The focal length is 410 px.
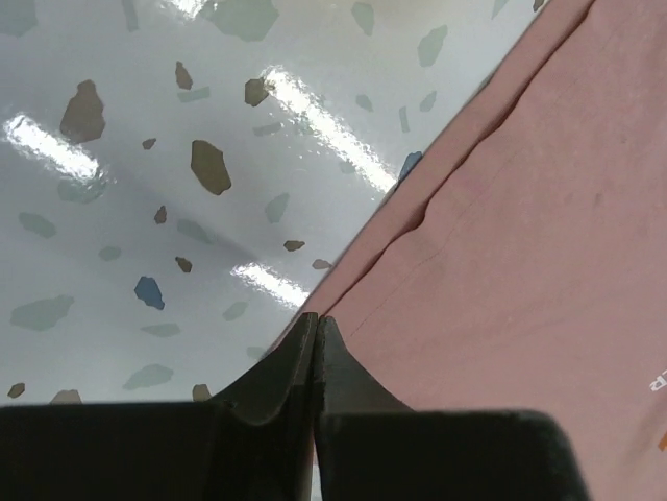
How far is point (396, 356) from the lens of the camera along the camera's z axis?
220mm

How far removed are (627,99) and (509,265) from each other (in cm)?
10.3

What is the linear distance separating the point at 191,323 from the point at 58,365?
5.3 cm

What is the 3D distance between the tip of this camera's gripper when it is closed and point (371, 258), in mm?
53

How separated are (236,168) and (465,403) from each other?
0.660ft

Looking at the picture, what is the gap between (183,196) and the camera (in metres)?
0.15

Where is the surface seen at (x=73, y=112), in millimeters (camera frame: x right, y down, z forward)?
(-87, -46, 131)

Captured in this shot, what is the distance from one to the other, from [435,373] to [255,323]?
0.372ft

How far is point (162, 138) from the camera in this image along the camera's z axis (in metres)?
0.14

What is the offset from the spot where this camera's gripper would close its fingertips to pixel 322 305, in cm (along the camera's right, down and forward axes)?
(0.0, 0.0, 4.3)

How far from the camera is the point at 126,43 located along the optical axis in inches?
5.07

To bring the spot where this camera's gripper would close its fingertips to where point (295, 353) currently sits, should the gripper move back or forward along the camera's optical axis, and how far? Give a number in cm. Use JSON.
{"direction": "back", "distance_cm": 4.6}

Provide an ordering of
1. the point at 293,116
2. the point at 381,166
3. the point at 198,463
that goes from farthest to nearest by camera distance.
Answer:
the point at 381,166 → the point at 293,116 → the point at 198,463

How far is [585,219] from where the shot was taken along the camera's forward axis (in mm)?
229

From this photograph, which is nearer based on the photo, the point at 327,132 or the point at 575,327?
the point at 327,132

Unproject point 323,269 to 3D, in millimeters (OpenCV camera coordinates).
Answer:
(-8, 7, 184)

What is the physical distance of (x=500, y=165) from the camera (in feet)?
0.64

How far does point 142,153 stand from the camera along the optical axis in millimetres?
142

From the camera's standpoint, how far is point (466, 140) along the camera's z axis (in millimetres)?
184

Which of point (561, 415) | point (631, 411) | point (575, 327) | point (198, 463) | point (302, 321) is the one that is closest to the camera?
point (198, 463)

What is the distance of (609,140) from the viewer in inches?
8.37

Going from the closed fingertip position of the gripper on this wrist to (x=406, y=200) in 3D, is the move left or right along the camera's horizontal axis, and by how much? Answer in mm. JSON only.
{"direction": "right", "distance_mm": 39}

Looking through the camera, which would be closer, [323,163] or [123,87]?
[123,87]

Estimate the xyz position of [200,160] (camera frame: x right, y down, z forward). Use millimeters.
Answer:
(-52, -35, 149)

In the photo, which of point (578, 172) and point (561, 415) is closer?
point (578, 172)

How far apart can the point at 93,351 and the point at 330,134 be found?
0.13 meters

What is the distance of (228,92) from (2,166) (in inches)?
3.03
